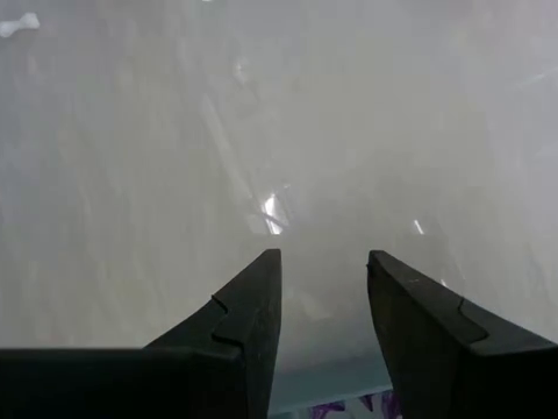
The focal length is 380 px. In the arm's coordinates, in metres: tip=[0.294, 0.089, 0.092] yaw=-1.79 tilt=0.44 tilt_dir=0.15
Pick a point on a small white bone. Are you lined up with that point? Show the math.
Small white bone: pixel (27, 22)
Spot straight below the gripper: (348, 250)
Gap right in the image ≈ -0.194 m
Gap up in the image ≈ 0.136 m
Image right, in the arm's axes = (cos(yaw), sin(yaw)) = (cos(-1.79), sin(-1.79)) = (-0.217, -0.976)
Image up, in the arm's axes = (-sin(yaw), cos(yaw)) = (0.976, -0.217)
Move = gap right × image right + gap up × image up = -0.194 × (-0.217, -0.976) + 0.136 × (0.976, -0.217) = (0.175, 0.160) m
Target = tip + move = (0.294, 0.089) + (0.175, 0.160) = (0.469, 0.249) m
Length of the move = √(0.175² + 0.160²) = 0.237 m
Lined up (within 0.02 m)? 0.237 ≥ 0.02, so no
